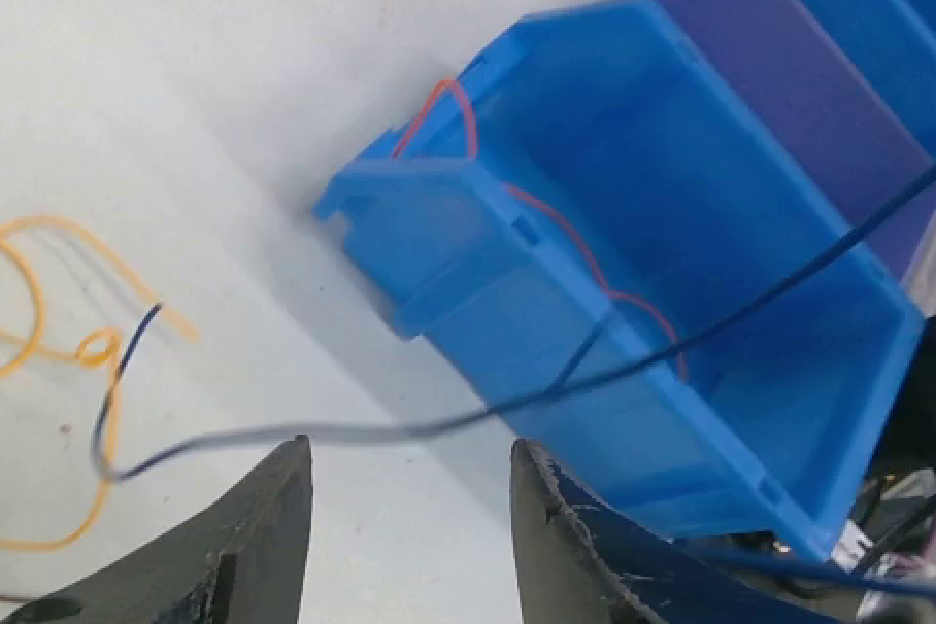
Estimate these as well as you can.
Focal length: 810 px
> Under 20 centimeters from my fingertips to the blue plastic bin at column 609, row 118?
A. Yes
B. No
B. No
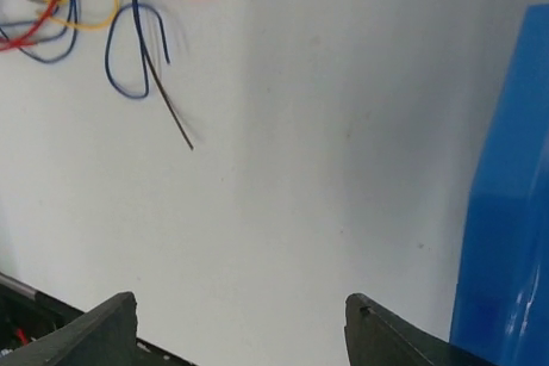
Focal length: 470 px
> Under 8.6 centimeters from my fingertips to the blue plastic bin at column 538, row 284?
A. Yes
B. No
B. No
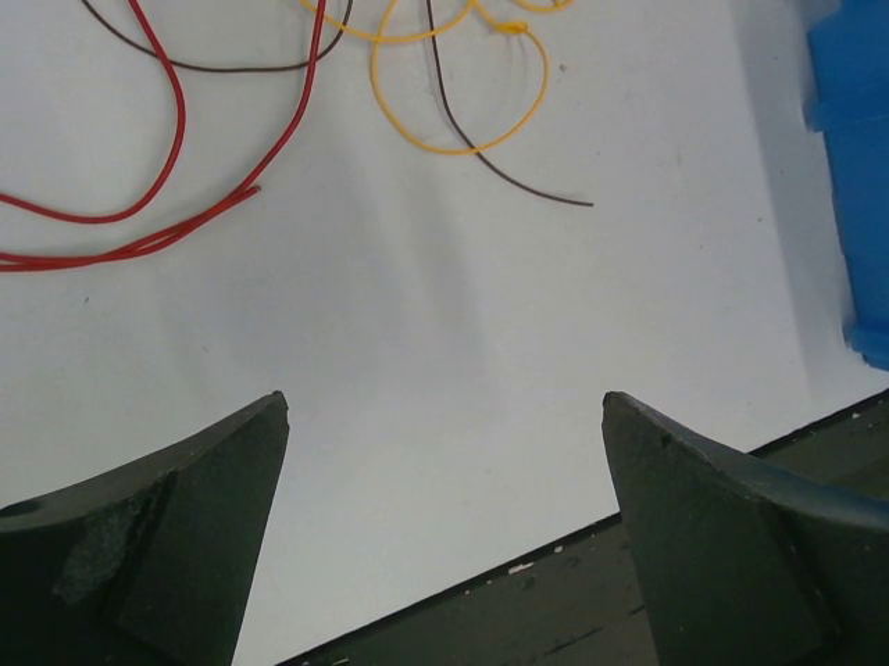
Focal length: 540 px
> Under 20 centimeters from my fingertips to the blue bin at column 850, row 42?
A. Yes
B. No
B. No
